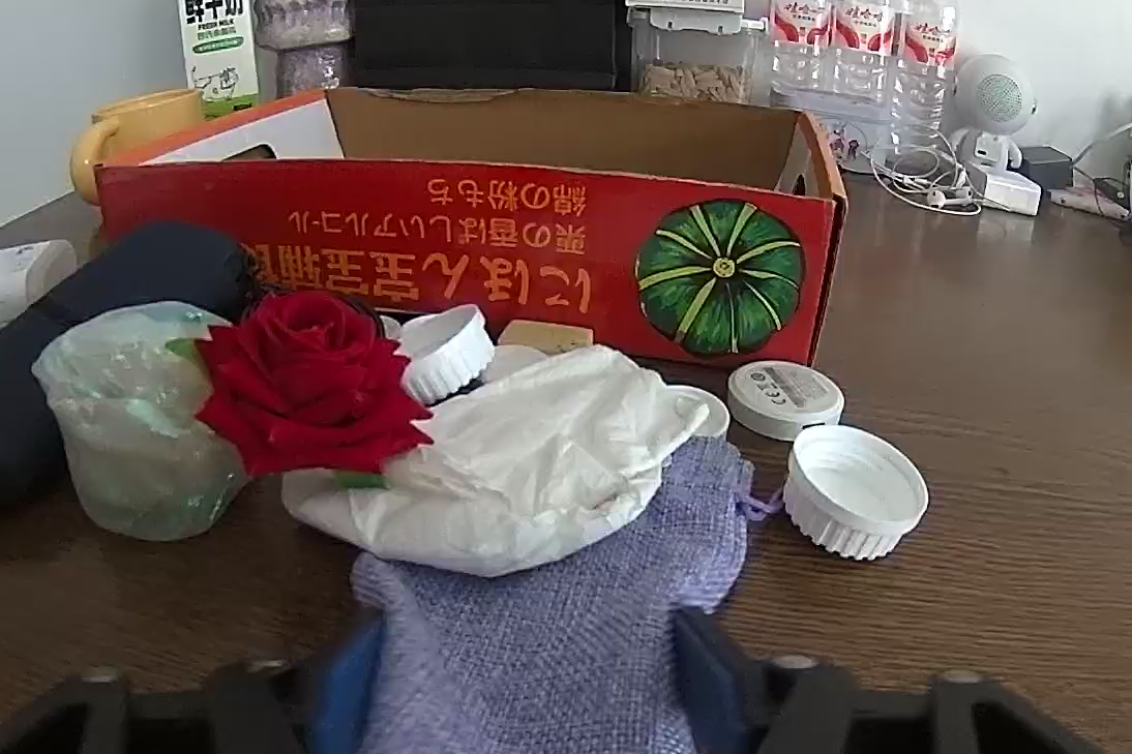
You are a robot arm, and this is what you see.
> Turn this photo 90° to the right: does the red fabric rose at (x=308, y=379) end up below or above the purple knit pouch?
Above.
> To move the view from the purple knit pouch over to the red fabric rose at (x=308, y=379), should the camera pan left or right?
Left.
